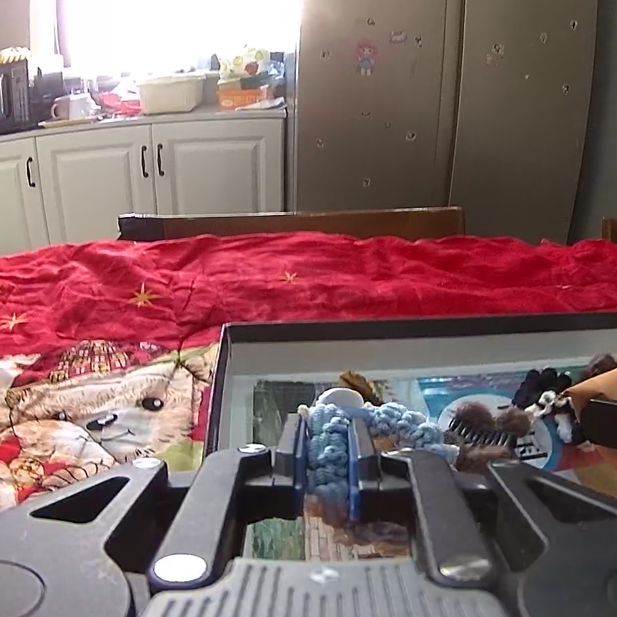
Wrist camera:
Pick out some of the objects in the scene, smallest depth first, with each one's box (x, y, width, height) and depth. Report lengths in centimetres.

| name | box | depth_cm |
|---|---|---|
| brown wooden chair | [119, 207, 346, 35] | 62.0 |
| white mug | [51, 92, 49, 28] | 151.1 |
| white cabinet | [36, 124, 120, 119] | 154.3 |
| white cabinet | [152, 117, 131, 97] | 159.9 |

